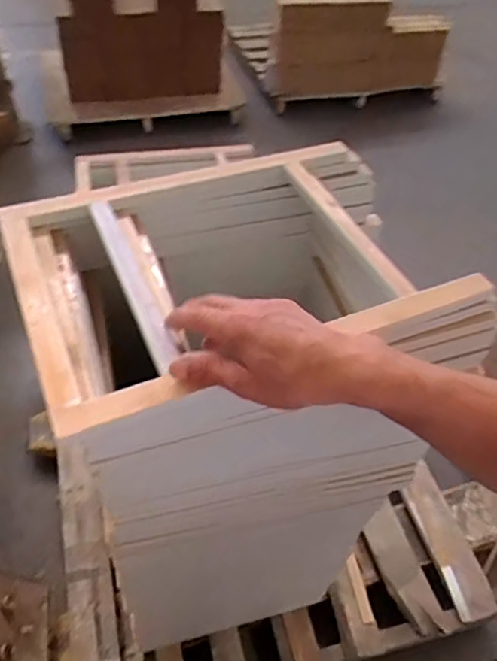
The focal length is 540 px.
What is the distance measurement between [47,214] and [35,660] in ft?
3.417

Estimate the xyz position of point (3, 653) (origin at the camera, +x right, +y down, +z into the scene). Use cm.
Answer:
(-47.8, 63.1, 107.8)

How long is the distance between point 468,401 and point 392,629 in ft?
3.688

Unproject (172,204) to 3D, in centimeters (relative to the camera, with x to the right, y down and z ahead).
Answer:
(-9.4, -15.6, 66.7)

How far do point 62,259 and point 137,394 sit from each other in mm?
204

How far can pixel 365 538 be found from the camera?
1396 mm

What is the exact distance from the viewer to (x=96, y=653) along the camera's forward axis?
3.941ft

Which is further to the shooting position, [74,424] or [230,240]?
[230,240]

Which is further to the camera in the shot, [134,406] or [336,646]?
[336,646]

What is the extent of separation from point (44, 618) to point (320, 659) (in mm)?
623

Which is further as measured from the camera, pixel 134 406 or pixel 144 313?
pixel 144 313

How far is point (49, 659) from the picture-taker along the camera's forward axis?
1.214m

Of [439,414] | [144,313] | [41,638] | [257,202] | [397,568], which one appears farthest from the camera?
[397,568]

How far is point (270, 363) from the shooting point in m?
0.380

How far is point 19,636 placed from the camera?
1.141m

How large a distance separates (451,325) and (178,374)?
26.4 centimetres

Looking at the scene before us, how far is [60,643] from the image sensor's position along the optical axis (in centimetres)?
124.9

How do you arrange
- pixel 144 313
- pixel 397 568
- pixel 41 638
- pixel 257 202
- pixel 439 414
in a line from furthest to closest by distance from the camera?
pixel 397 568 → pixel 41 638 → pixel 257 202 → pixel 144 313 → pixel 439 414

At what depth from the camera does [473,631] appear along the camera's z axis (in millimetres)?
1290

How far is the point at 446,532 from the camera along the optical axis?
1.440m

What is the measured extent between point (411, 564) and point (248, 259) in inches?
40.38

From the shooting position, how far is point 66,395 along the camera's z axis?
40.5 cm

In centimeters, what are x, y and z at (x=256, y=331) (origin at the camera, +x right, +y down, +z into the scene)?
(0.6, 0.0, 38.1)
